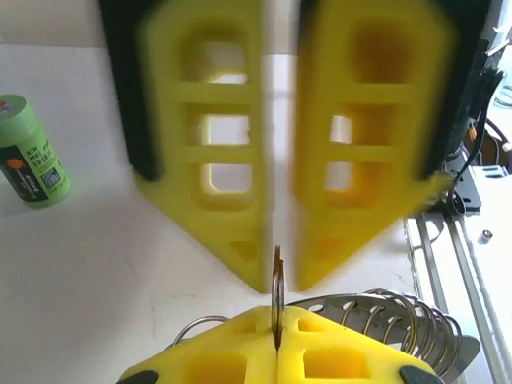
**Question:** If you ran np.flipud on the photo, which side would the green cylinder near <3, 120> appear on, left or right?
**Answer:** Left.

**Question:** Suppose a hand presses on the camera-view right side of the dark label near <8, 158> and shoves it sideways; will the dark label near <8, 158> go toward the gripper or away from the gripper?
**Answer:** Away from the gripper.

